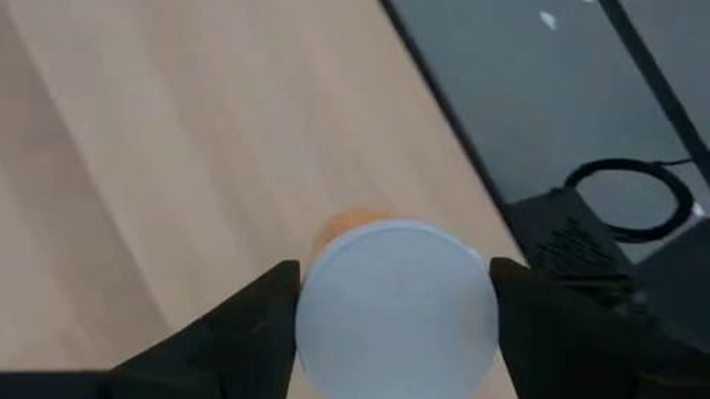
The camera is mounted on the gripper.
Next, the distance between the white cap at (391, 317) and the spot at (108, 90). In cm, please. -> Measured in 3D, the distance from the white cap at (391, 317) to the spot at (108, 90) is 22.5 centimetres.
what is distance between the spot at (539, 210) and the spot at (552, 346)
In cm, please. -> Measured point to point, the spot at (539, 210) and the spot at (552, 346) are 62.9 centimetres apart.
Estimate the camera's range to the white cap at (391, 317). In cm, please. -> The white cap at (391, 317) lies at roughly 9.8 centimetres from the camera.
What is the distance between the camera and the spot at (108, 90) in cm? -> In camera coordinates, the spot at (108, 90) has a depth of 24.9 centimetres.
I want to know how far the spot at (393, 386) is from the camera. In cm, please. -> From the viewpoint of this photo, the spot at (393, 386) is 10.0 centimetres away.
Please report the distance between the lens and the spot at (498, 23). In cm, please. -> From where the picture was taken, the spot at (498, 23) is about 135.4 centimetres away.
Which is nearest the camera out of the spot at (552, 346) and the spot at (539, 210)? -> Comparing how far the spot at (552, 346) and the spot at (539, 210) are from the camera, the nearer is the spot at (552, 346).
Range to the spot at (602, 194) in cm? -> The spot at (602, 194) is at a depth of 128.6 centimetres.
